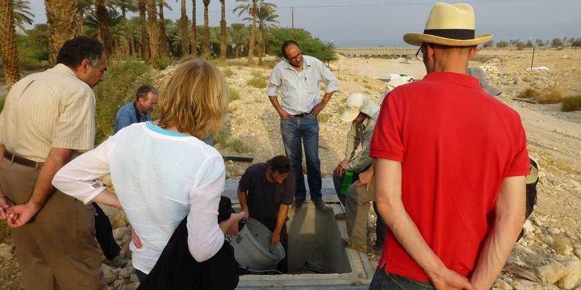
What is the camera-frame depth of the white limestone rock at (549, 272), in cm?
354.1
